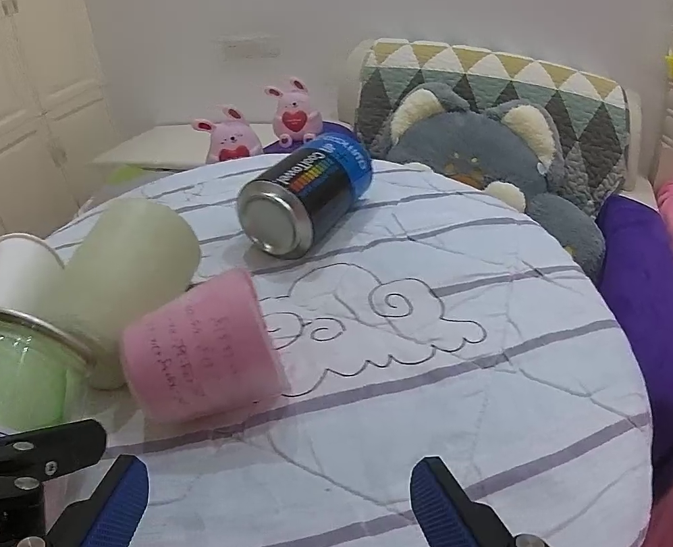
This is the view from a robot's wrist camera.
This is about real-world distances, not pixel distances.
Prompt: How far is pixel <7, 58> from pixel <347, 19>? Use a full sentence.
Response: As the crow flies, pixel <7, 58> to pixel <347, 19> is 1.484 meters.

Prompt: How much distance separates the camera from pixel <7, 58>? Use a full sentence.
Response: The camera is separated from pixel <7, 58> by 1.261 meters.

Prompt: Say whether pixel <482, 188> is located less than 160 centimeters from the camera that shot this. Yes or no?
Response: Yes

